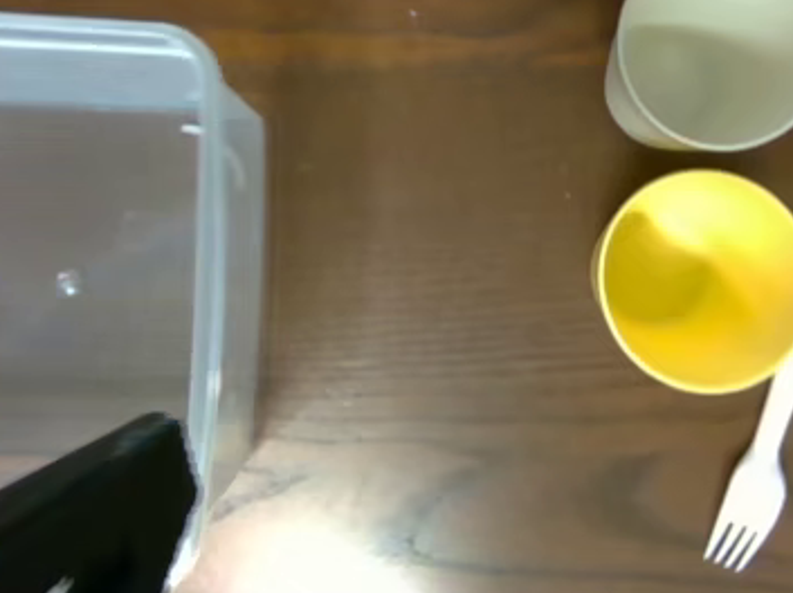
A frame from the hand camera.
The camera's distance to the fork located at x=753, y=502 comes out to 32.4cm.
Distance from the fingertips to the container located at x=28, y=149: 32.1cm.
From the hand camera's perspective, the fork located at x=753, y=502 is offset from the gripper centerline by 18.0cm down.
Horizontally, the fork located at x=753, y=502 is offset from the gripper to the right.
